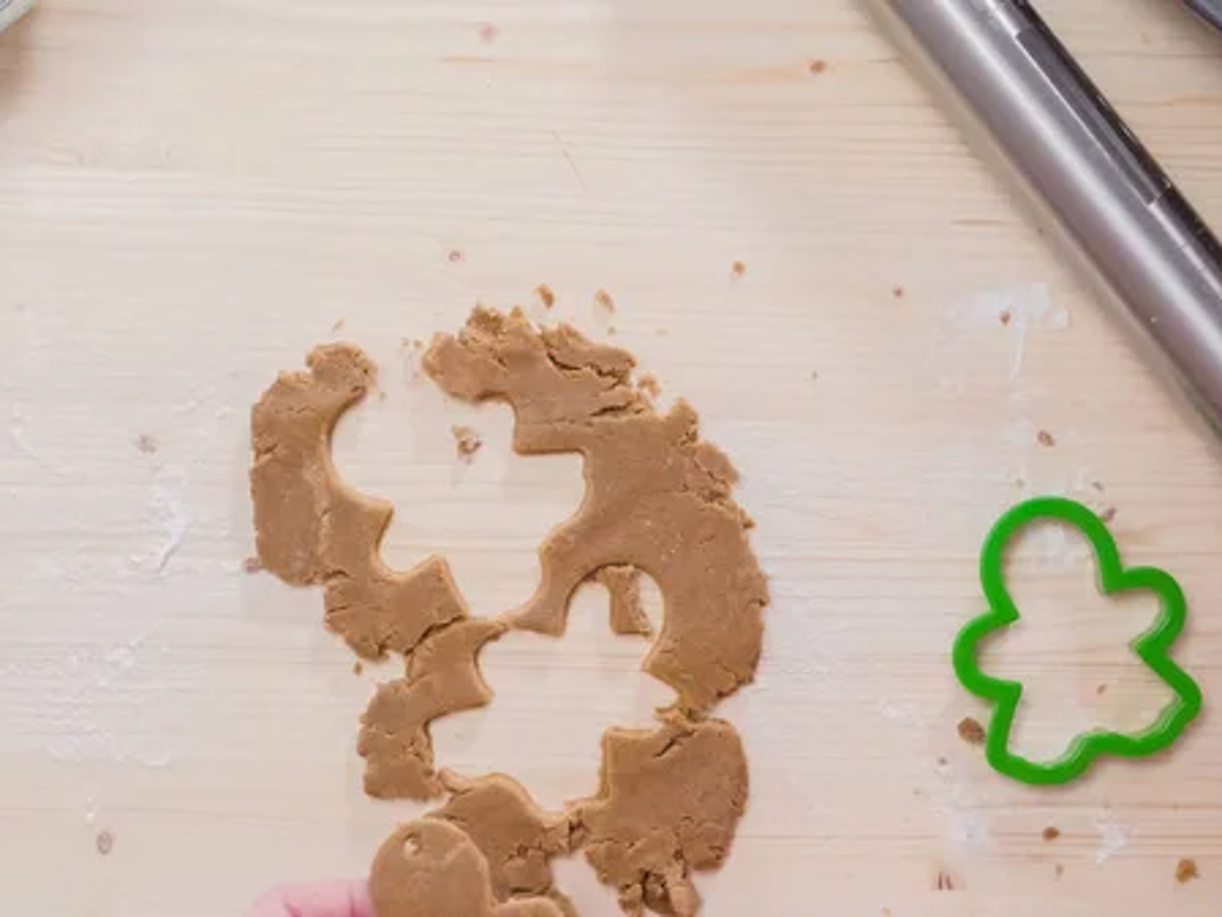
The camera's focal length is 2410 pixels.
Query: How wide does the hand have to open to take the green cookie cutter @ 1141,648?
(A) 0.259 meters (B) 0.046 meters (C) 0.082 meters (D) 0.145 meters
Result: (C)
